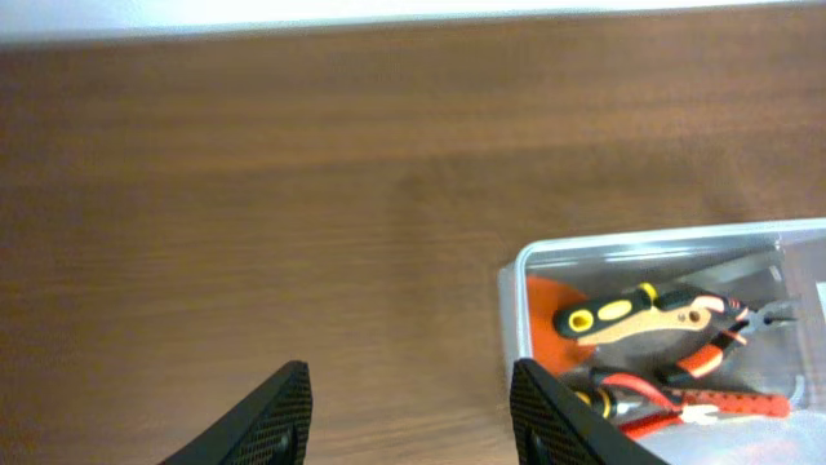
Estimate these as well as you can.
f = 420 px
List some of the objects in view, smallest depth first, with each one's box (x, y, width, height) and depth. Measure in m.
- black yellow screwdriver: [574, 388, 70, 30], 0.358 m
- orange plastic object: [674, 390, 117, 28], 0.364 m
- orange black pliers: [656, 301, 140, 84], 0.372 m
- orange plastic object: [527, 276, 68, 99], 0.376 m
- clear plastic bin: [499, 218, 327, 246], 0.414 m

